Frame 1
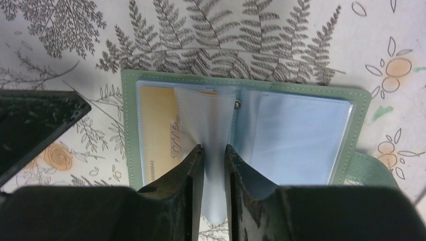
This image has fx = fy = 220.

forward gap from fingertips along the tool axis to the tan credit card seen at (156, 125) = 1.6 cm.
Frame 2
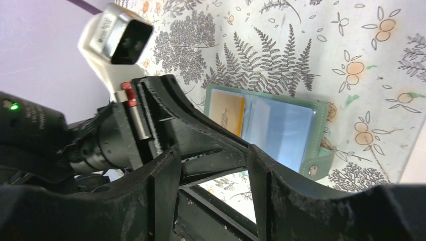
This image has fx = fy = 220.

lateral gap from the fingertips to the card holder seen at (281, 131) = Right 7.0 cm.
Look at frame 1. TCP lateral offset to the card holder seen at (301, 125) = Right 5.6 cm.
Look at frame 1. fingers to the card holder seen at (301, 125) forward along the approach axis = 0.6 cm.
